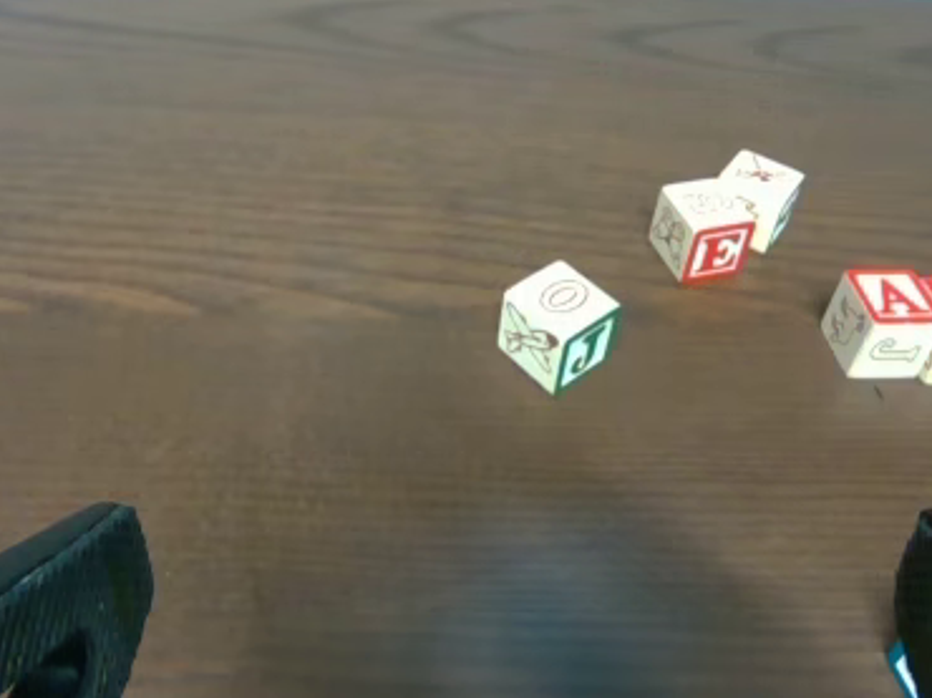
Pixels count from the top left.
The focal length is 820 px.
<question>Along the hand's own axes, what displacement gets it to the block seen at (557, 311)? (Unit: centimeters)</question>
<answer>Right 1.4 centimetres; down 6.8 centimetres; forward 17.7 centimetres.</answer>
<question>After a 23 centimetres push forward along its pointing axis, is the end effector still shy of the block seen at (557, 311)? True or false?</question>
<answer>False.</answer>
